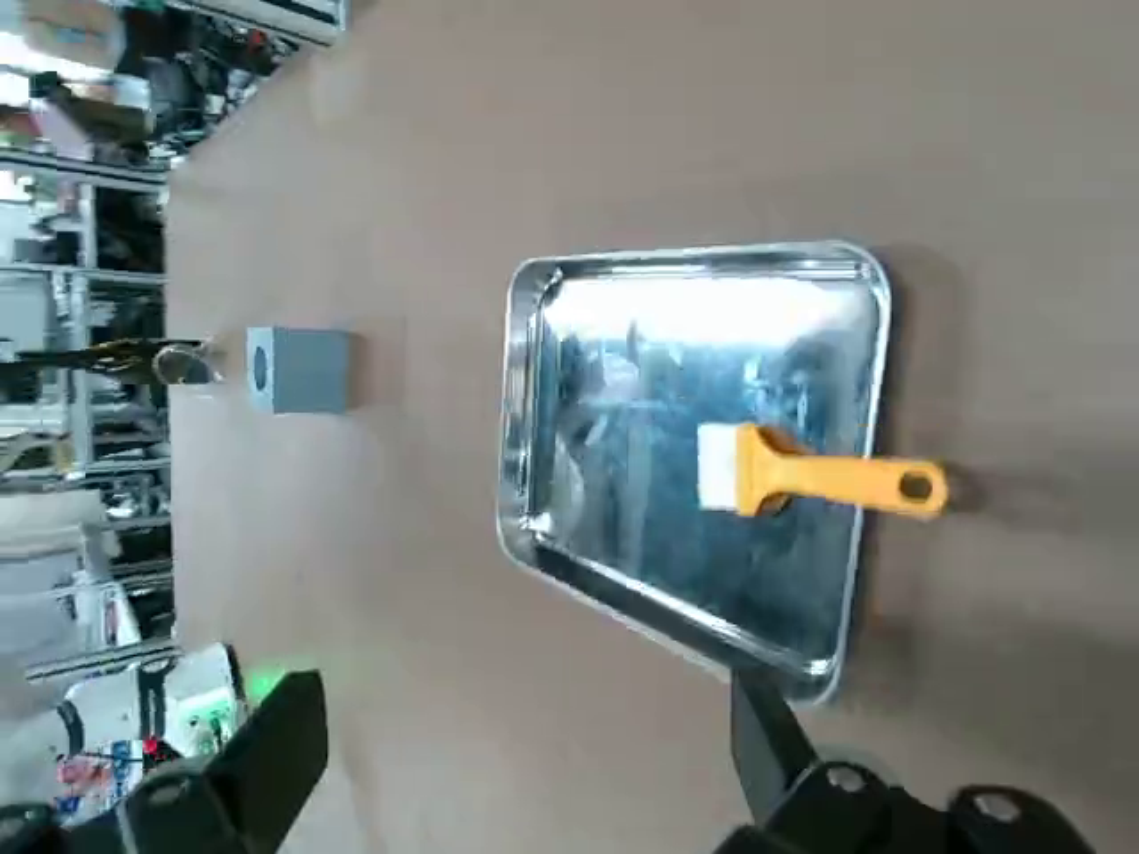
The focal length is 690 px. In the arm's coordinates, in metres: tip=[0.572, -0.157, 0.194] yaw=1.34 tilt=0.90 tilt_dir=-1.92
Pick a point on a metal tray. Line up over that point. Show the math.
Metal tray: pixel (634, 347)
Spot straight below the gripper: (929, 554)
Gap right in the image: about -0.169 m
Gap up in the image: about 0.096 m
Image right, in the arm's axes = (cos(yaw), sin(yaw)) = (cos(1.34), sin(1.34)) = (0.229, 0.973)
Image up, in the arm's axes = (-sin(yaw), cos(yaw)) = (-0.973, 0.229)
Move = gap right * image right + gap up * image up = -0.169 * (0.229, 0.973) + 0.096 * (-0.973, 0.229) = (-0.132, -0.142) m
Target = tip + move = (0.572, -0.157) + (-0.132, -0.142) = (0.440, -0.299) m
Distance to move = sqrt((-0.132)^2 + (-0.142)^2) = 0.194 m
Lined up to begin with (within 0.02 m)? 0.194 >= 0.02, so no
